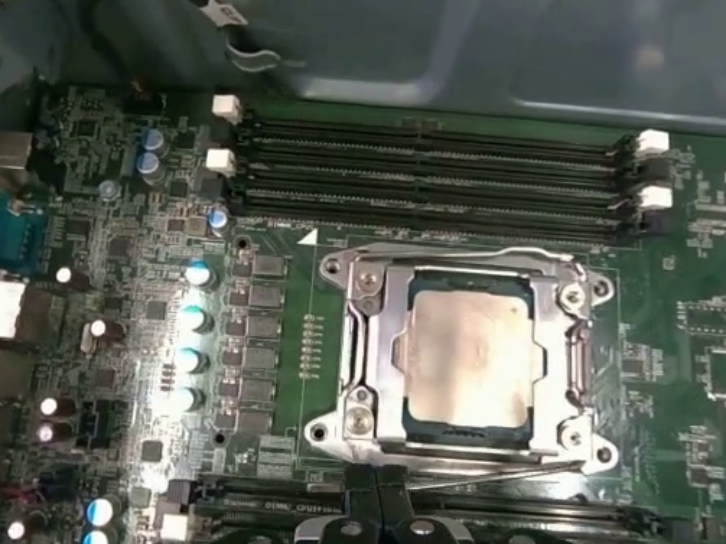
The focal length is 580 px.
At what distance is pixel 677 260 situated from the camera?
20.8cm

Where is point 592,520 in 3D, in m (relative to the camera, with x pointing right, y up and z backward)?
(0.072, -0.078, -0.182)

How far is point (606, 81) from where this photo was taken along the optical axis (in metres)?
0.19

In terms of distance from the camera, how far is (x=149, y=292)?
193 mm

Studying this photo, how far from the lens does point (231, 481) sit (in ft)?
0.59

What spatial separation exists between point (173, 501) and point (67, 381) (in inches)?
2.25

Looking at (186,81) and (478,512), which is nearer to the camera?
(478,512)

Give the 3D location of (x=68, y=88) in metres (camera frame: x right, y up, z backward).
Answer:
(-0.110, 0.068, -0.207)

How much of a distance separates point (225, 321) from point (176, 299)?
19 mm

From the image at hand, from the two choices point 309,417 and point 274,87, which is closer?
point 309,417

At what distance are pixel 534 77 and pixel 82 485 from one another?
20.0cm

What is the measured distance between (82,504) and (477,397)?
130 mm

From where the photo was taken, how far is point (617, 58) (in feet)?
0.60

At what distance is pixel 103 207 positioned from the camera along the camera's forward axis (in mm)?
198

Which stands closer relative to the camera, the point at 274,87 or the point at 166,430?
the point at 166,430

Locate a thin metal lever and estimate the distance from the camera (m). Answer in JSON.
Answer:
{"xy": [534, 469], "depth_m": 0.187}

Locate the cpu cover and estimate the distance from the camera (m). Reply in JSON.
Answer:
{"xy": [373, 336], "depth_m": 0.189}

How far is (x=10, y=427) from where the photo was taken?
0.17 m

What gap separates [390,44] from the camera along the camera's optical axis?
0.19 meters
